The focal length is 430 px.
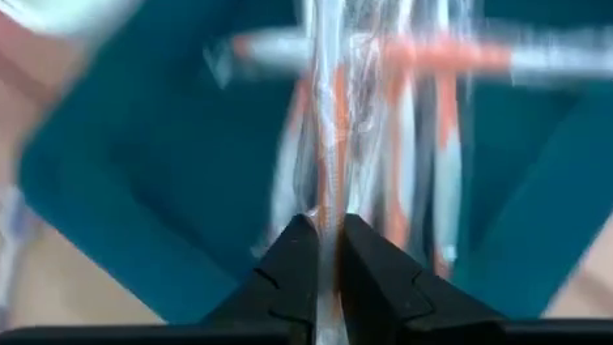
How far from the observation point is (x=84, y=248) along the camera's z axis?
0.152m

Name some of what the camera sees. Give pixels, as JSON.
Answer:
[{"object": "wrapped toothbrush", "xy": [327, 205]}]

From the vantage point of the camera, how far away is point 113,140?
0.664 feet

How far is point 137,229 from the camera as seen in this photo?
0.631 feet

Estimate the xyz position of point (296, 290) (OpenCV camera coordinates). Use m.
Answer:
(-0.002, 0.019, 0.068)

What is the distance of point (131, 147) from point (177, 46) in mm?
57

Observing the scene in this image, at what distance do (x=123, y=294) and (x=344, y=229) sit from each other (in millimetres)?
163

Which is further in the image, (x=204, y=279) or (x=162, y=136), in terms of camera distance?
(x=162, y=136)

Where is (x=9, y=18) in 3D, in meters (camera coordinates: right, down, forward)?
(-0.173, -0.089, 0.241)

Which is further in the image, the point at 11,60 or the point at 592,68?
the point at 11,60

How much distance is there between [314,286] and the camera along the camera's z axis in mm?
70

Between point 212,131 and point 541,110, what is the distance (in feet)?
0.537

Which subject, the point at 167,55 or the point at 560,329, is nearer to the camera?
the point at 560,329

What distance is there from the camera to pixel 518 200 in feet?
0.658

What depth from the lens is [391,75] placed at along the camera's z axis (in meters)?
0.174

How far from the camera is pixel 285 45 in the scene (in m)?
0.211

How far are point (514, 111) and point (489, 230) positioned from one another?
60 millimetres

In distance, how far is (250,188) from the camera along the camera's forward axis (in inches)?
8.47
